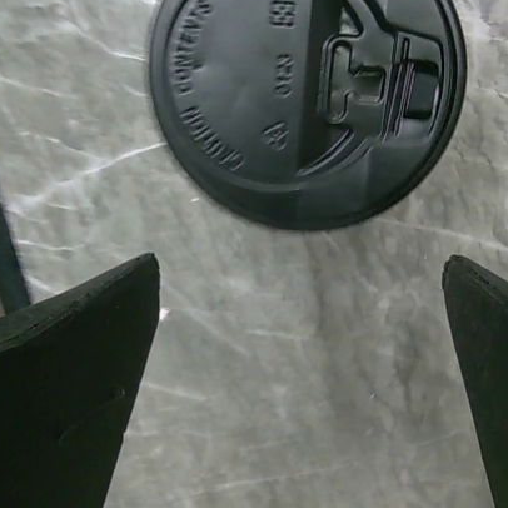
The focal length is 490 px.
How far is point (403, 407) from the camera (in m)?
0.278
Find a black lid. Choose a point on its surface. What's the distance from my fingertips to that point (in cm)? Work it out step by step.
Where the fingertips would meet: pixel (300, 267), depth ≈ 14.9 cm
Black lid: pixel (307, 64), depth ≈ 12.8 cm
Ahead = object depth − fingertip depth = 12.8 − 14.9 = -2.1 cm
Right of the fingertips ≈ 0.2 cm
Down from the fingertips ≈ -5.5 cm
Total distance = √(ahead² + right² + down²) = √((-2.1)² + 0.2² + (-5.5)²) = 5.9 cm
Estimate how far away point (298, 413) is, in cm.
28.3
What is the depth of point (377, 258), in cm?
26.0
